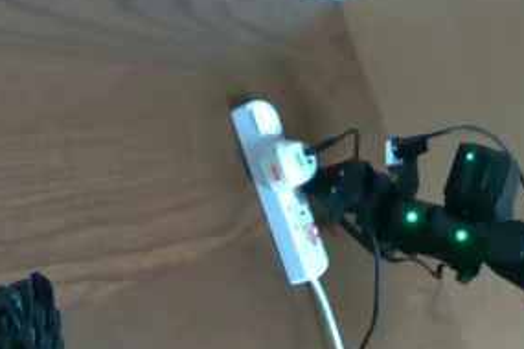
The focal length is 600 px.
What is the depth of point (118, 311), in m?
0.443
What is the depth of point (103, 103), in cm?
50.7
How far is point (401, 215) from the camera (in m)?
0.625
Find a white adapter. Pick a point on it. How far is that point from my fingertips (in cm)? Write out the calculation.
Where the fingertips would meet: pixel (342, 323), depth ≈ 9.5 cm
White adapter: pixel (280, 160), depth ≈ 63.1 cm
Forward = object depth − fingertip depth = 63.1 − 9.5 = 53.6 cm
Right of the fingertips ≈ -7.1 cm
Down from the fingertips ≈ 1.7 cm
Straight-line distance = √(forward² + right² + down²) = √(53.6² + (-7.1)² + 1.7²) = 54.1 cm
